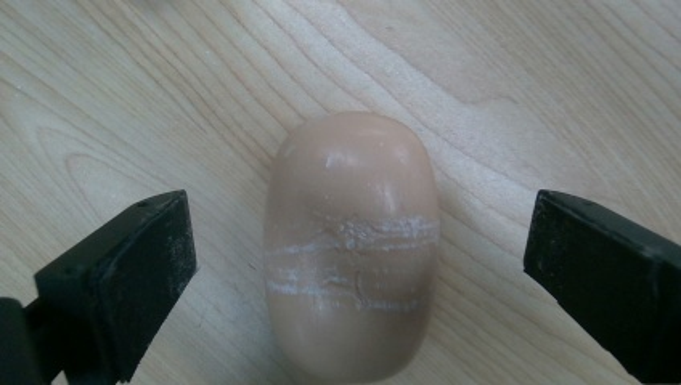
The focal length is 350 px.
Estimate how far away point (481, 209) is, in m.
0.129
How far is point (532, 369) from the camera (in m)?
0.133
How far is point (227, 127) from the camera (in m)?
0.130
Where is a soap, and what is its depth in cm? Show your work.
Location: (354, 212)
Opposite edges: (264, 247), (436, 247)
Size in the image = 436 - 264 = 172 px
Actual size ≈ 4.7 cm
Depth = focal length · actual size / size in the image = 350 · 4.7 / 172 = 9.6 cm
